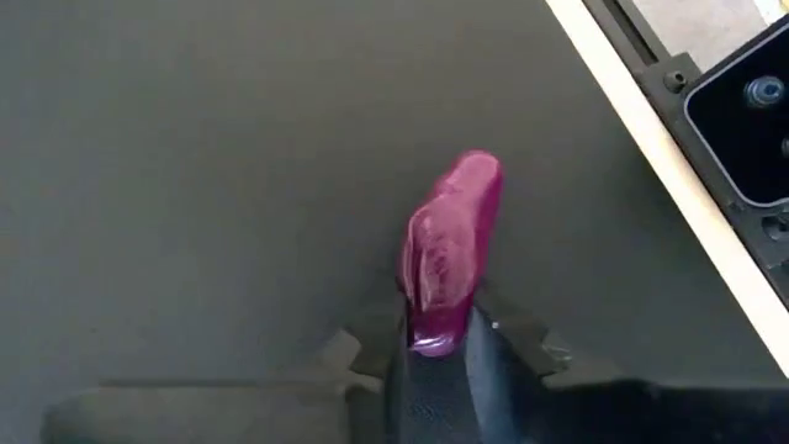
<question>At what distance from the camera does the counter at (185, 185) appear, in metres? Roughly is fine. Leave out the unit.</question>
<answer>0.11</answer>
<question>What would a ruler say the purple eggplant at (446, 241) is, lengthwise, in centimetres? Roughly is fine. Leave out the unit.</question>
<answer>5</answer>
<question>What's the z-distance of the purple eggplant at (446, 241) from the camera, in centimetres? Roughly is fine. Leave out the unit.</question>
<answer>10</answer>
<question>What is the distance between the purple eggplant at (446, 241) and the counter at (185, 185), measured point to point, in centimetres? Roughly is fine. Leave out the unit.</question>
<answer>8</answer>
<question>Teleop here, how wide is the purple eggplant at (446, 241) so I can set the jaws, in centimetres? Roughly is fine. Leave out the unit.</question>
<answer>2</answer>
